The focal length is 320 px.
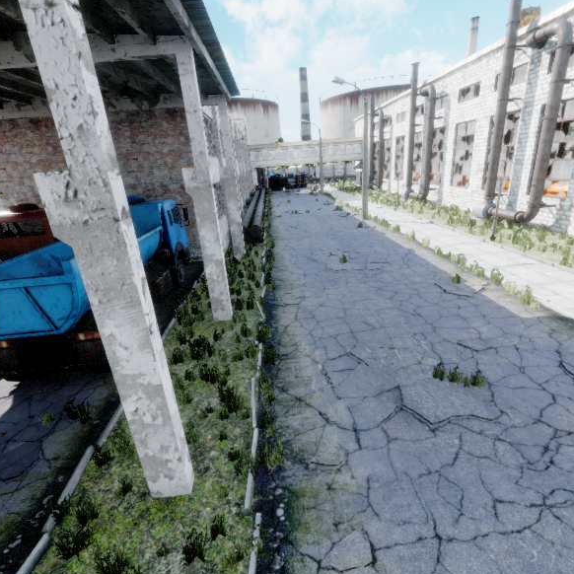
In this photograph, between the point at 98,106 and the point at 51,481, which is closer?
the point at 98,106

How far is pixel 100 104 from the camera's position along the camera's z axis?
3.29 meters

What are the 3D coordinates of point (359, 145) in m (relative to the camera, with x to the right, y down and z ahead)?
(12.70, -24.80, 54.36)

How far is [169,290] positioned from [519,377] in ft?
34.8

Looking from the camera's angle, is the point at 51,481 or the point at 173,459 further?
the point at 51,481

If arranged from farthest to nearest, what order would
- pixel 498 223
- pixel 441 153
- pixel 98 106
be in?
1. pixel 441 153
2. pixel 498 223
3. pixel 98 106

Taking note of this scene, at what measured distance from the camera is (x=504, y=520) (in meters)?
4.36

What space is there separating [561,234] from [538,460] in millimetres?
16350

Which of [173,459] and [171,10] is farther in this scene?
[171,10]

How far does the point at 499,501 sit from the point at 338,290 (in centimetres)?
833

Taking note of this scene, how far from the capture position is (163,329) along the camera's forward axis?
1039cm

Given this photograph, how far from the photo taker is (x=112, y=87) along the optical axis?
42.0 ft

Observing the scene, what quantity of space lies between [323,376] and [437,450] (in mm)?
2772

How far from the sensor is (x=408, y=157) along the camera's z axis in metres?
33.0

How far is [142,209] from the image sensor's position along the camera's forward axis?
11656 millimetres

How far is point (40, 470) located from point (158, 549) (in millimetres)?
3100

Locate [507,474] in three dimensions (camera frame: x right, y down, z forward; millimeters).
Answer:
(3430, 2914, 4940)

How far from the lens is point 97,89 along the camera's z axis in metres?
3.25

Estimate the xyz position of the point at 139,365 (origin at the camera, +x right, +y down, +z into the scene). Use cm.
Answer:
(-193, 102, 420)

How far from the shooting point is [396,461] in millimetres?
5320

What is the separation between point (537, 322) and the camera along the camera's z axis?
352 inches

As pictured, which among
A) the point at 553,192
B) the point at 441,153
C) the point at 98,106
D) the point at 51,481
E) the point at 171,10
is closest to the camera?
the point at 98,106

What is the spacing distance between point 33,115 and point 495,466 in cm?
2037
